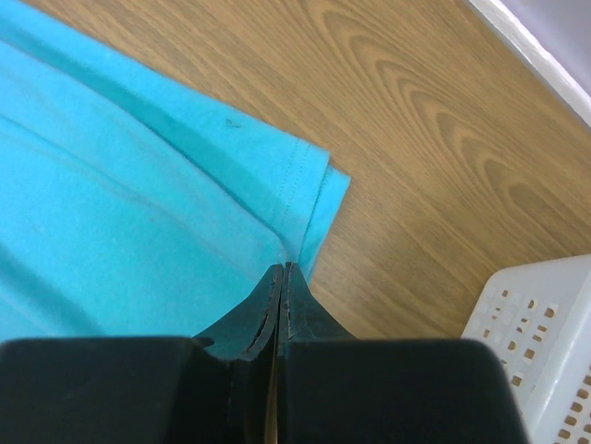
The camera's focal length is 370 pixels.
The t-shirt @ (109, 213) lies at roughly 200 mm from the camera.
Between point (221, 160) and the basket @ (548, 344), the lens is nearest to the basket @ (548, 344).
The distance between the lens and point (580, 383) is 123 mm.
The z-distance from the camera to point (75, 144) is 193 mm.
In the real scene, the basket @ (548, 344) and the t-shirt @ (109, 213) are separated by 213 mm, point to point.
